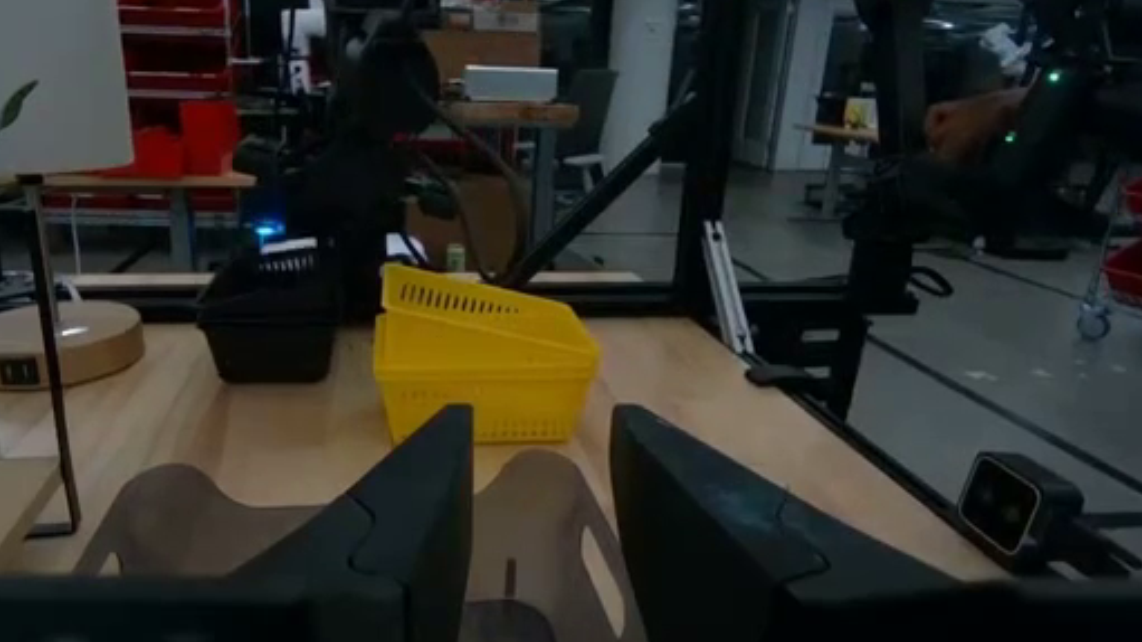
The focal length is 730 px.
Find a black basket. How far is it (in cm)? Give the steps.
Pixel: (271, 296)
Endpoints: (200, 316), (338, 316)
Size in the image = 338 - 200 = 138 px
True size ≈ 11.1 cm
Distance from the camera = focal length * true size / size in the image = 730 * 11.1 / 138 = 58.7 cm
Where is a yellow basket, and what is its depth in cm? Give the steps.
Pixel: (490, 347)
Endpoints: (376, 353), (597, 353)
Size in the image = 597 - 376 = 221 px
True size ≈ 15.2 cm
Distance from the camera = focal length * true size / size in the image = 730 * 15.2 / 221 = 50.2 cm
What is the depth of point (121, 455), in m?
0.499
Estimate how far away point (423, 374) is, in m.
0.491
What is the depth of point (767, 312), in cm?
82.7
